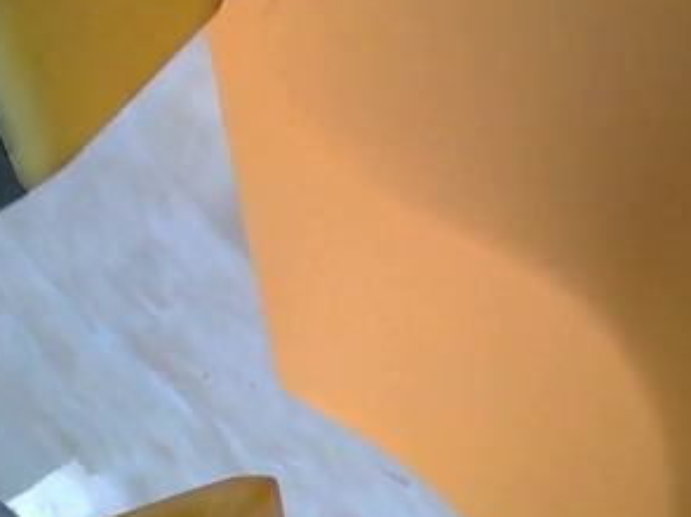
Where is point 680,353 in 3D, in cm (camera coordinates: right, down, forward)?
(3.7, 1.1, 10.1)

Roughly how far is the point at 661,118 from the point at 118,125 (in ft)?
0.361

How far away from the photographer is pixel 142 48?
4.70 inches

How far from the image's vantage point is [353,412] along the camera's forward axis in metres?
0.156

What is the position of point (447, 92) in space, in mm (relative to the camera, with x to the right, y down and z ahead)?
(12, -20, 109)

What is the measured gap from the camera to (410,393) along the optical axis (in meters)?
0.141

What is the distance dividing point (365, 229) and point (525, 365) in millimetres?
30

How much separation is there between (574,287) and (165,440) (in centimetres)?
13.6

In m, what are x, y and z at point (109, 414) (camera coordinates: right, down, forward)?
(-0.056, 0.037, 0.238)

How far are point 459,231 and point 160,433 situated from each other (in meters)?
0.124

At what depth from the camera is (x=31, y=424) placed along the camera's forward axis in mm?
287

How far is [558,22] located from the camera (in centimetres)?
9.3

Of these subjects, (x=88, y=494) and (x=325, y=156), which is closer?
(x=325, y=156)

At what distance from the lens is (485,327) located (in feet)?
0.402

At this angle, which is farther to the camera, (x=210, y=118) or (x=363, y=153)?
(x=210, y=118)

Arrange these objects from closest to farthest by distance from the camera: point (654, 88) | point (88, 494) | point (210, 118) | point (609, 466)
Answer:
1. point (654, 88)
2. point (609, 466)
3. point (210, 118)
4. point (88, 494)

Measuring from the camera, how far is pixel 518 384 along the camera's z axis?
0.123 m

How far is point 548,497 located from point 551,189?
47 mm

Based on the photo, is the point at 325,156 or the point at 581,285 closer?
the point at 581,285

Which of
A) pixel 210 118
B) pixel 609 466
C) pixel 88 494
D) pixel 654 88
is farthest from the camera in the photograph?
pixel 88 494

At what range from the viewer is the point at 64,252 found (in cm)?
21.4

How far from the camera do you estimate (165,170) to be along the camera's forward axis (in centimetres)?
16.7
